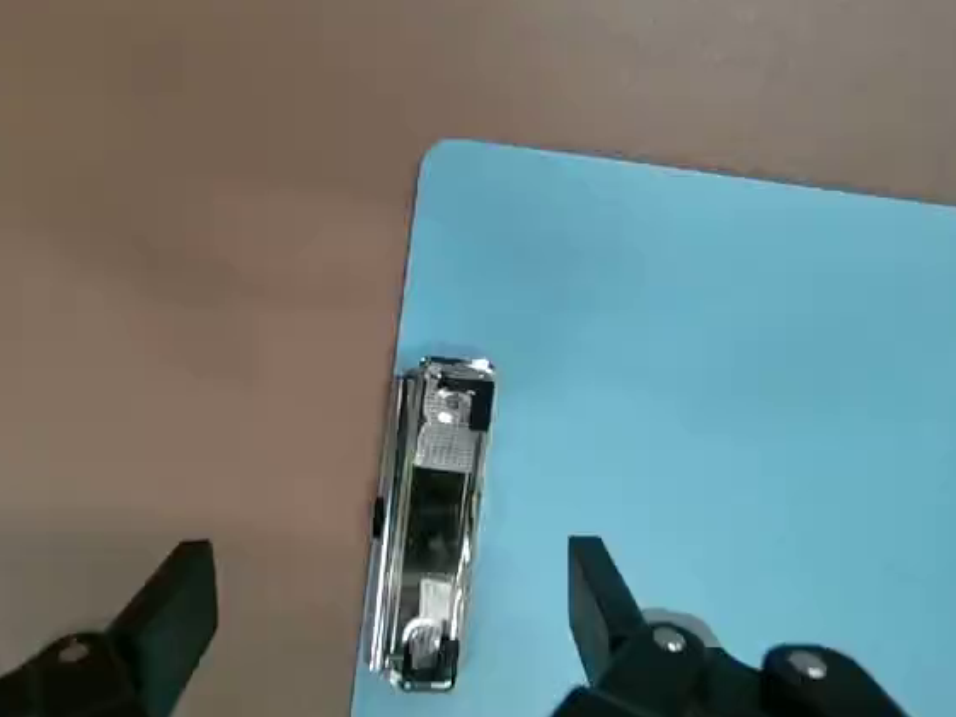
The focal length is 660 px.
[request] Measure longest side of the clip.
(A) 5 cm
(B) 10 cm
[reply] (B) 10 cm
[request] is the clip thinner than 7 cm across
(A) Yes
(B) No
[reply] (A) Yes
